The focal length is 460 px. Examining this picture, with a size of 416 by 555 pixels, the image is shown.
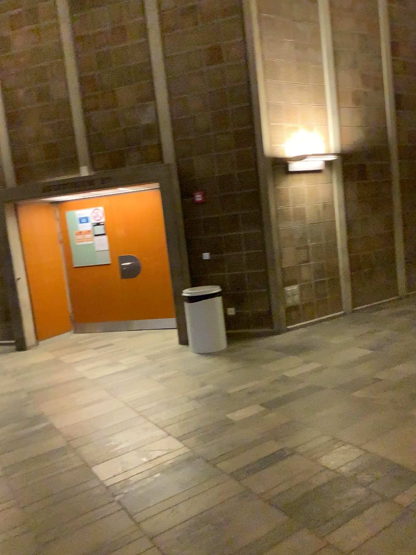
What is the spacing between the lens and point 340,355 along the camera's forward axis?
4.57 meters

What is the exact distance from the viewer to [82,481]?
280cm

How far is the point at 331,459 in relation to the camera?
8.87ft

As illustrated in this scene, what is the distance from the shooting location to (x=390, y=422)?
3.06 meters

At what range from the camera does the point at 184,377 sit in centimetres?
453

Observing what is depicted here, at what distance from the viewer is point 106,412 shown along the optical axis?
12.6 feet

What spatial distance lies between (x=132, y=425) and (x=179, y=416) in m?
0.37

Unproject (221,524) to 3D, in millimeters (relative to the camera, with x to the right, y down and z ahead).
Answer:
(68, 1238, 2252)

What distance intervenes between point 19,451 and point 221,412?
1495 millimetres

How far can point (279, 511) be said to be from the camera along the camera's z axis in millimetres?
2299

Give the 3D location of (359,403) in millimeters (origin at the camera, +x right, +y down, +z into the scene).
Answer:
(1133, 978, 3416)

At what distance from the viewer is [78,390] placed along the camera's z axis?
14.6 feet

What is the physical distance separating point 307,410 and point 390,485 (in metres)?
1.05

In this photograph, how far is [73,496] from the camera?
2.64 metres

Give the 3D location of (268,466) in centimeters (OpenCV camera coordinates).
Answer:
(36, 115, 272)
